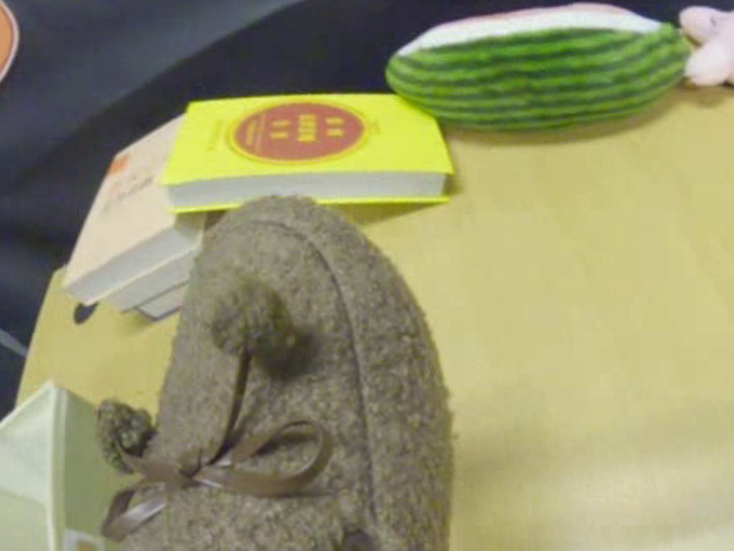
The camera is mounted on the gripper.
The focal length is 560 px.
Q1. What distance is the point at (x=83, y=193) from the camera at? (Unit: cm)
A1. 77.7 centimeters

Q2. What distance is the point at (x=383, y=103) from the camera at? (Unit: cm)
A2. 61.2 centimeters

Q3. What distance is the point at (x=79, y=165) from the camera at? (Unit: cm)
A3. 73.9 centimeters

